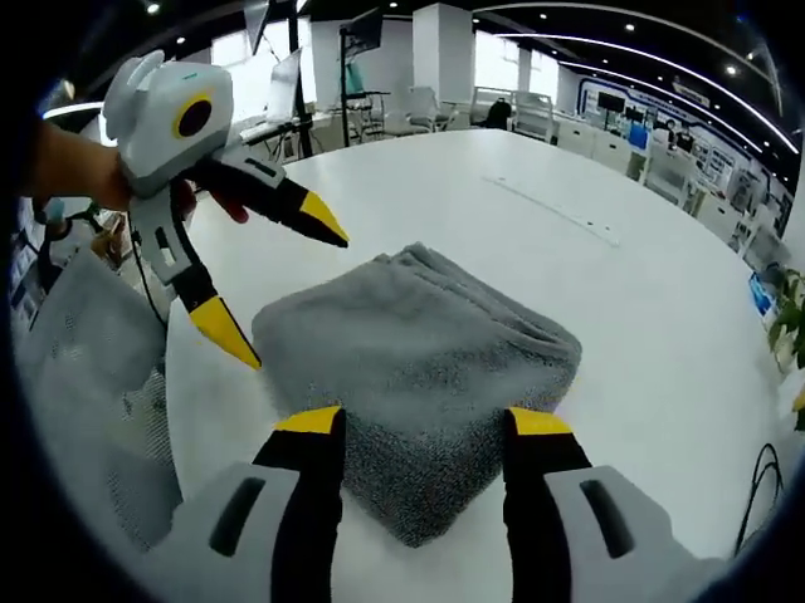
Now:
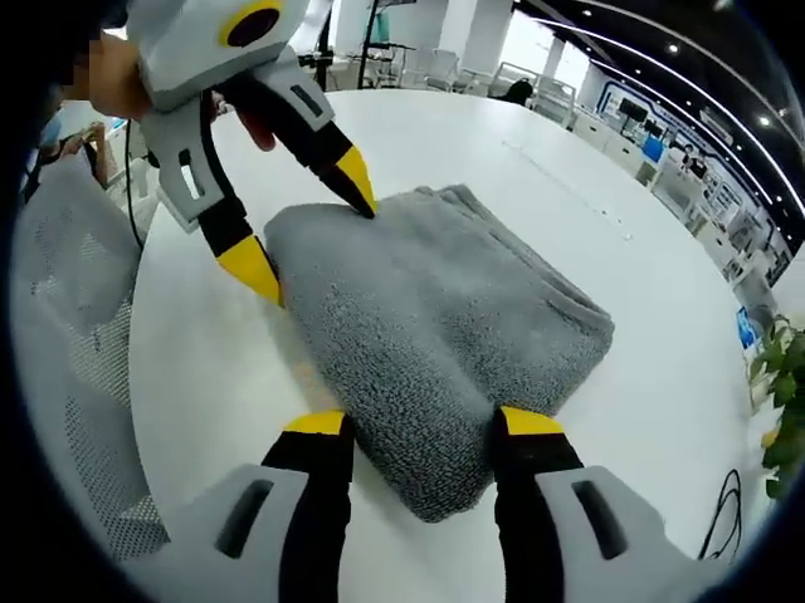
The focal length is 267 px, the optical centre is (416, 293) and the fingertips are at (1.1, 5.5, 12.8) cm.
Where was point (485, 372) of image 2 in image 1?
[447, 418]
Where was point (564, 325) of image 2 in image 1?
[526, 361]
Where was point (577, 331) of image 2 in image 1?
[541, 363]
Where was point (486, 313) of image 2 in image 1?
[443, 367]
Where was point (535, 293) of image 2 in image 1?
[494, 337]
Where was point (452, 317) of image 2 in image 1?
[411, 375]
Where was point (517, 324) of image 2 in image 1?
[477, 369]
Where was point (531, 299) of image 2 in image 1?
[490, 343]
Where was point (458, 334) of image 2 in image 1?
[418, 390]
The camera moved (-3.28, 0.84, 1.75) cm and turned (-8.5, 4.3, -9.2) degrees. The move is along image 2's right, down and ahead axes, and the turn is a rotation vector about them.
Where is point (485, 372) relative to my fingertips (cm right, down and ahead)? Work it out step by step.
In image 1: (447, 418)
Lens distortion: small
Corrected for the turn = (447, 418) rotated by (8.5, -4.3, 9.2) degrees = (410, 374)
Shift in x = 410 − 485 = -75 px
Pixels from centre = 410 − 416 = -6 px
Depth = (focal length × move right − pixels from centre × move ahead) / shift = (267 × (-3.28) − (-6) × 1.75) / (-75) = (-875.76 − (-10.5)) / (-75) = -865.26 / (-75) = 11.5 cm
Right of the camera ≈ 3.1 cm
Down from the camera ≈ 3.6 cm
From the fingertips = (right, down, depth) − fingertips = (3.1, 3.6, 11.5) − (1.1, 5.5, 12.8) = (2.0, -1.9, -1.3) cm
Between the fingers? no
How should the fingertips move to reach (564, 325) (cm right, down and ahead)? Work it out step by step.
In image 1: (526, 361)
Lens distortion: too large to triangulate
Depth ≈ 14.2 cm
Right of the camera ≈ 8.8 cm
Down from the camera ≈ 2.0 cm
From the fingertips = (right, down, depth) − fingertips = (8.8, 2.0, 14.2) − (1.1, 5.5, 12.8) = (7.7, -3.5, 1.4) cm
Between the fingers? no
